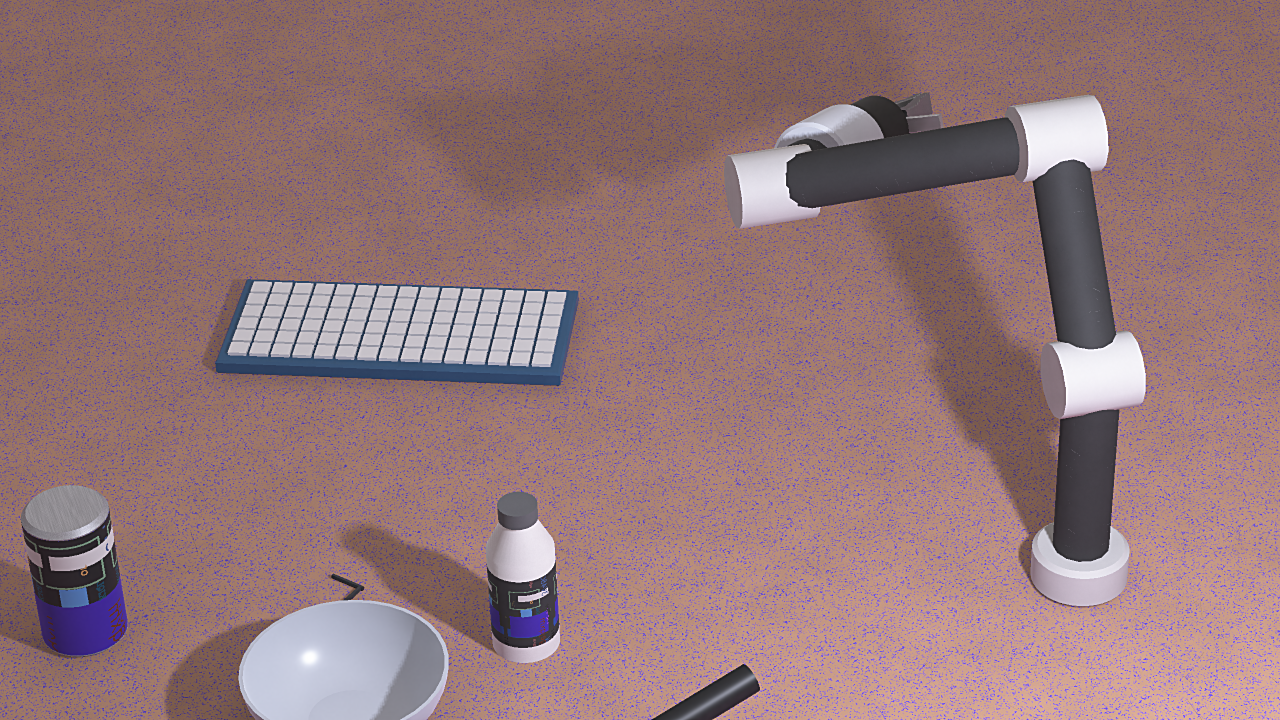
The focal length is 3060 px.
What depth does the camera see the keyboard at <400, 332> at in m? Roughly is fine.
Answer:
~2.7 m.
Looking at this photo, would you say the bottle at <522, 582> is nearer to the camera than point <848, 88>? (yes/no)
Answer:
Yes.
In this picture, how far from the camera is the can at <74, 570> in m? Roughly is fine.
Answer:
~2.3 m.
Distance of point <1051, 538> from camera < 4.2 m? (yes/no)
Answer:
Yes.
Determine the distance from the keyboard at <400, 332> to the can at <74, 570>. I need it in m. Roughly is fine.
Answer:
~0.5 m.
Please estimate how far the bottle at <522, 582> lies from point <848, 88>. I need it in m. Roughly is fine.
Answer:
~0.9 m.
